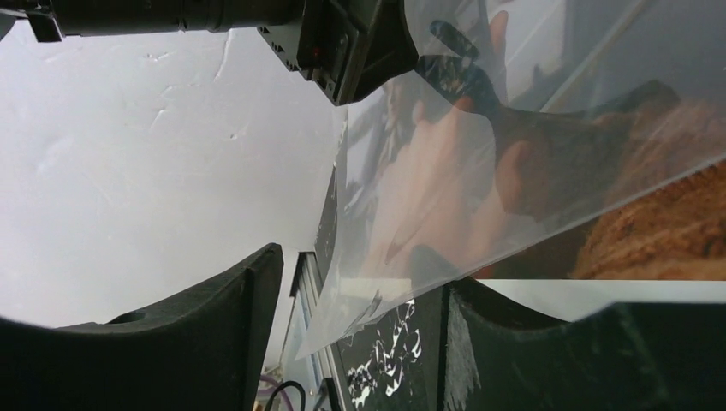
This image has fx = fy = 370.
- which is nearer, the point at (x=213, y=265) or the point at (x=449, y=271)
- the point at (x=449, y=271)
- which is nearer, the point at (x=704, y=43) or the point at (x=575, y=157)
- the point at (x=704, y=43)
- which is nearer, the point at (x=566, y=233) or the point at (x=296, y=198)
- the point at (x=566, y=233)
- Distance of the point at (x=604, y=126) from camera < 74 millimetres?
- no
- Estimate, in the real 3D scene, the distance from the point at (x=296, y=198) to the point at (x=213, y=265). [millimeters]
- around 165 millimetres
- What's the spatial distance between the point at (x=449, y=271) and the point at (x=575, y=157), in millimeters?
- around 95 millimetres
